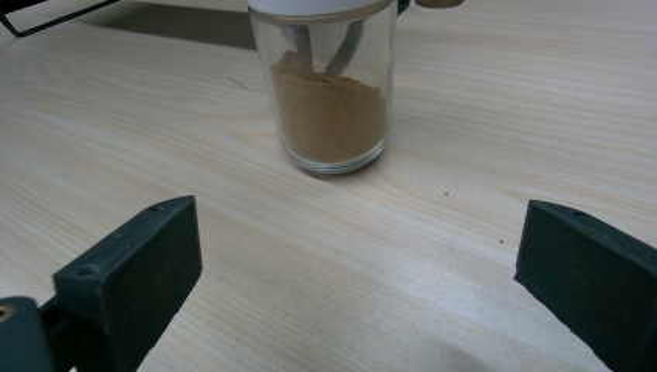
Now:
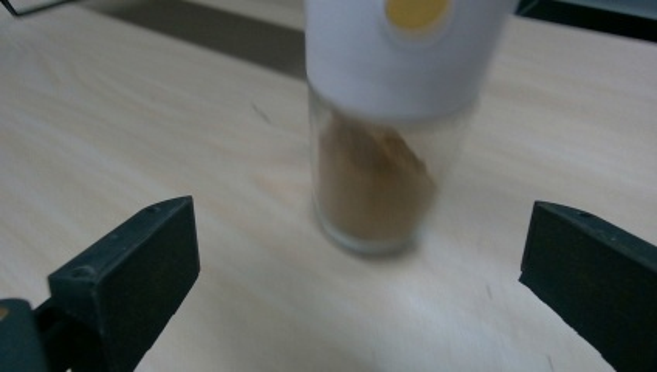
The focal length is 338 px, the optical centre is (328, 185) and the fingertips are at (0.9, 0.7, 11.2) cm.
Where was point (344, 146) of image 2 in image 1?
[291, 65]
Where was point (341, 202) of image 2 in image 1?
[300, 125]
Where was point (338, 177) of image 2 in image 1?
[292, 99]
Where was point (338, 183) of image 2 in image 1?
[294, 106]
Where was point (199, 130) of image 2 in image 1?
[183, 103]
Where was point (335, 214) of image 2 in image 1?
[298, 141]
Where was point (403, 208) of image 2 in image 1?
[357, 122]
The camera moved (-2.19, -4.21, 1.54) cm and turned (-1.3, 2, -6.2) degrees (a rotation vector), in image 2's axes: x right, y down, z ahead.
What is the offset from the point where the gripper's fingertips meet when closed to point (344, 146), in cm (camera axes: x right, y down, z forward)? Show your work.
Match in image 1: (291, 65)
Lens distortion: small
With the camera's turn undone = (291, 65) rotated by (1.3, -2, 6.2) degrees = (292, 52)
Parallax in y = 52 − 146 = -94 px
Pixels from centre = 52 − 185 = -133 px
Depth = (focal length × move down − pixels from centre × move ahead) ÷ parallax = (338 × (-4.21) − (-133) × 1.54) ÷ (-94) = (-1422.98 − (-204.82)) ÷ (-94) = -1218.16 ÷ (-94) = 13.0 cm
Right of the camera = (x − centre x) × depth ÷ focal length = (344 − 328) × 13.0 ÷ 338 = 0.6 cm
Down from the camera = (y − centre y) × depth ÷ focal length = (146 − 185) × 13.0 ÷ 338 = -1.5 cm
Offset = (right, down, depth) − fingertips = (0.6, -1.5, 13.0) − (0.9, 0.7, 11.2) = (-0.3, -2.2, 1.8) cm
Between the fingers? no
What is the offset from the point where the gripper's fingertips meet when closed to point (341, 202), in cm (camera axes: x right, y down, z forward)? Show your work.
Match in image 1: (300, 125)
Lens distortion: small
With the camera's turn undone = (300, 125) rotated by (1.3, -2, 6.2) degrees = (295, 114)
Parallax in y = 114 − 202 = -88 px
Pixels from centre = 114 − 185 = -71 px
Depth = (focal length × move down − pixels from centre × move ahead) ÷ parallax = (338 × (-4.21) − (-71) × 1.54) ÷ (-88) = (-1422.98 − (-109.34)) ÷ (-88) = -1313.64 ÷ (-88) = 14.9 cm
Right of the camera = (x − centre x) × depth ÷ focal length = (341 − 328) × 14.9 ÷ 338 = 0.6 cm
Down from the camera = (y − centre y) × depth ÷ focal length = (202 − 185) × 14.9 ÷ 338 = 0.7 cm
Offset = (right, down, depth) − fingertips = (0.6, 0.7, 14.9) − (0.9, 0.7, 11.2) = (-0.3, 0.0, 3.7) cm
Between the fingers? no
